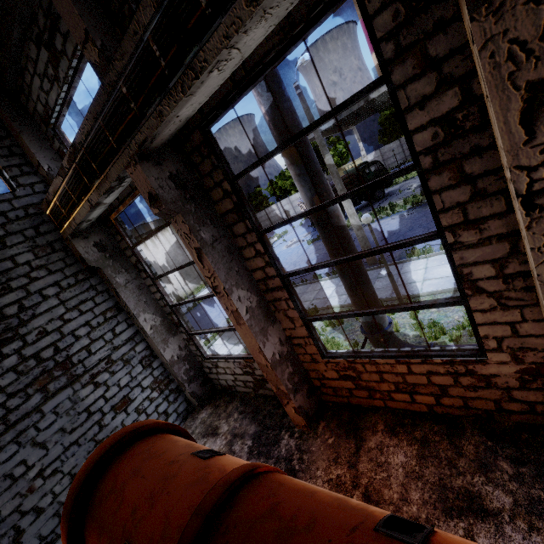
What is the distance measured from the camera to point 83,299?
7.44m

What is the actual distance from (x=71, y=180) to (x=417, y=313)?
9.86 metres

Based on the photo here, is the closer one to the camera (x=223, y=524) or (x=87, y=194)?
(x=223, y=524)

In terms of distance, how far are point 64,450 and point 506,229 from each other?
9.65m

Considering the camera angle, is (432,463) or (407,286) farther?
(407,286)

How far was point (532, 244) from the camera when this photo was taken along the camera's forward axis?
8.18 feet

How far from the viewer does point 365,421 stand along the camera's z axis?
5652 millimetres

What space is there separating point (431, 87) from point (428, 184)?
3.38 ft

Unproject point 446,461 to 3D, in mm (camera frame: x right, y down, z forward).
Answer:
(2752, 2993, 4285)

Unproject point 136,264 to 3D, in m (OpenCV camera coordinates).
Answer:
(-4.03, -0.21, 8.09)

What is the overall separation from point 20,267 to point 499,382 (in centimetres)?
1006

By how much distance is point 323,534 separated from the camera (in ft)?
8.05

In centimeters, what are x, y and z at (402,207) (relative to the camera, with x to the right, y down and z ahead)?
(953, -469, 1988)

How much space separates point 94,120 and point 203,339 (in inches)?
516

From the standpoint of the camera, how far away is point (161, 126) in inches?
151

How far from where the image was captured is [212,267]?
504 cm

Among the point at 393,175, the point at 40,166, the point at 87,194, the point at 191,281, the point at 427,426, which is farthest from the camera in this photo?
the point at 191,281

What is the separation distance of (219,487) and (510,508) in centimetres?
376

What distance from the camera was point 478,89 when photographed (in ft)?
9.05

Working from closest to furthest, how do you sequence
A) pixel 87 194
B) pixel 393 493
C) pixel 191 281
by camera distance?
pixel 393 493 → pixel 87 194 → pixel 191 281

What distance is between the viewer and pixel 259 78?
12.5 feet

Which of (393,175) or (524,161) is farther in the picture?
(393,175)

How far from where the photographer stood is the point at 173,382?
8.76 metres
